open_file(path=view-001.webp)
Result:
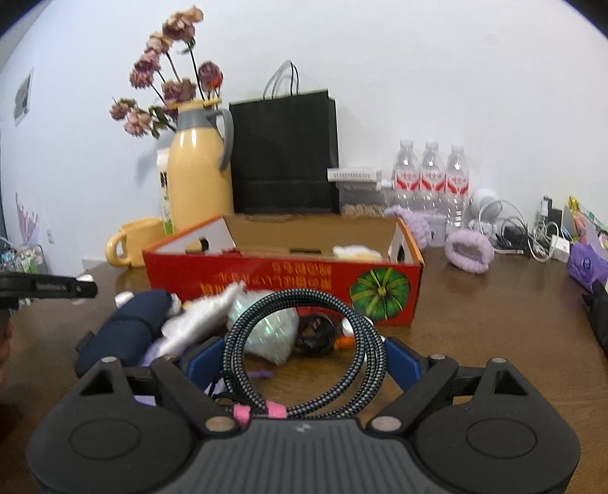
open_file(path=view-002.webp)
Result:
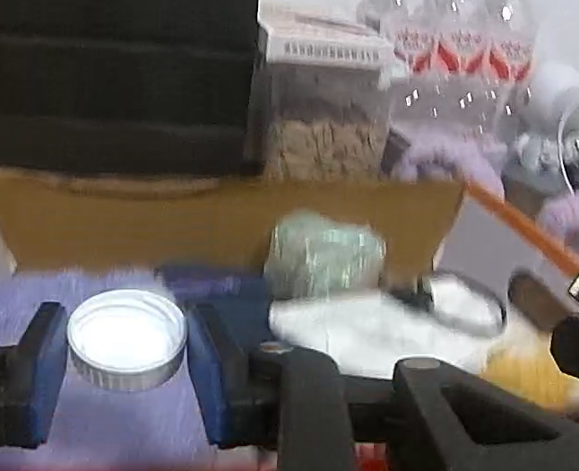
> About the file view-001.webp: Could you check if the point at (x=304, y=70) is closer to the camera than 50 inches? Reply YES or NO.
YES
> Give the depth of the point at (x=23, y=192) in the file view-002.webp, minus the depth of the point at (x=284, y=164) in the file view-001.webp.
-9.0 inches
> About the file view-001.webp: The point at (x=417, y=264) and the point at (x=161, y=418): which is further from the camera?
the point at (x=417, y=264)
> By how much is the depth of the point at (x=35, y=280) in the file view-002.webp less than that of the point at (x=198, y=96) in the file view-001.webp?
9.2 inches
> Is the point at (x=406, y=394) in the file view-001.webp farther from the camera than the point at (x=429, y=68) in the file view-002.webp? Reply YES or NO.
NO
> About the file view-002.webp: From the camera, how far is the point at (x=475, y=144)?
22.6 inches
